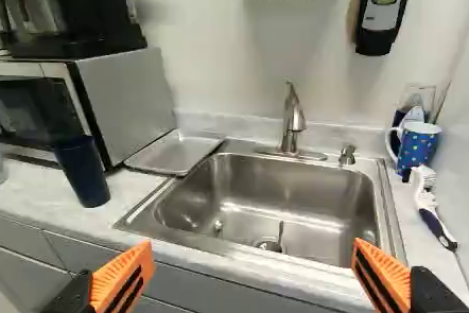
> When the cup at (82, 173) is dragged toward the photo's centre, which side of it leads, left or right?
right
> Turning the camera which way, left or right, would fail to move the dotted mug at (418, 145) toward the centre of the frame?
left
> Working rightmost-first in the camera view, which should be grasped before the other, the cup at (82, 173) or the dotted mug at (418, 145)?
the dotted mug
